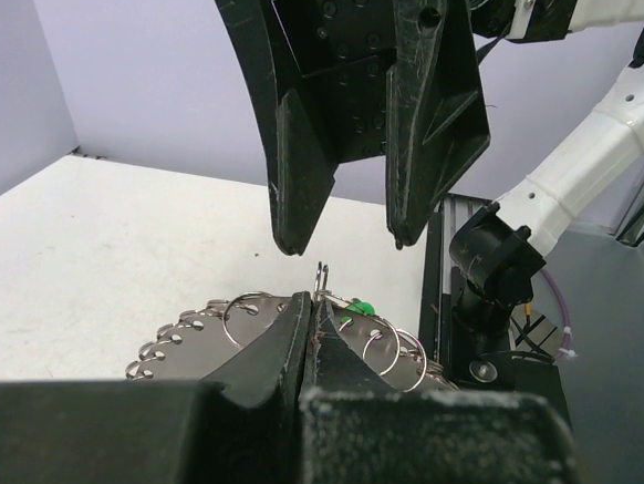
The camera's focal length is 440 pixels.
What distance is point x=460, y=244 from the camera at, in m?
around 0.47 m
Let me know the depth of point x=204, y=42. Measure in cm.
around 72 cm
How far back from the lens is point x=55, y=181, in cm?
around 76 cm
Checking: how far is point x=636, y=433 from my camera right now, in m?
around 0.43 m
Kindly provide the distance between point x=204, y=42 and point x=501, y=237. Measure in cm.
around 57 cm
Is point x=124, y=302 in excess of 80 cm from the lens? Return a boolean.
false
